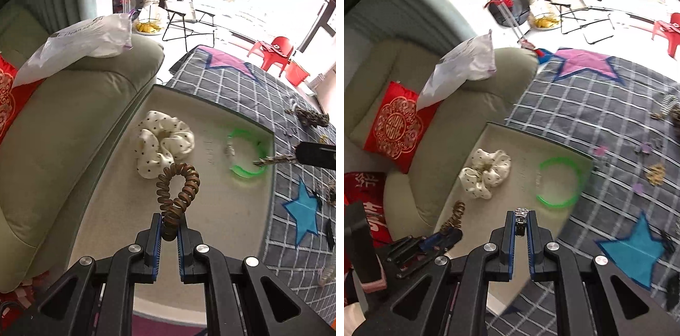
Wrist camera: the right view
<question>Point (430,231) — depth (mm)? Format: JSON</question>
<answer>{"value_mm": 519}</answer>
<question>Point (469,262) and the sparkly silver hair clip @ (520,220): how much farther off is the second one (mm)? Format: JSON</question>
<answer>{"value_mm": 54}</answer>
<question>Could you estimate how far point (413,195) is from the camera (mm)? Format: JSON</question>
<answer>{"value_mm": 578}</answer>
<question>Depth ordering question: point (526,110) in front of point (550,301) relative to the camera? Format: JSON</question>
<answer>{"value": false}</answer>
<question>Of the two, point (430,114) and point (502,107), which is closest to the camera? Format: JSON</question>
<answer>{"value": "point (502,107)"}</answer>
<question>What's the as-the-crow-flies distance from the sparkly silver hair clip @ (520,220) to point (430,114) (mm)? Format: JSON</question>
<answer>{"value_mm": 737}</answer>
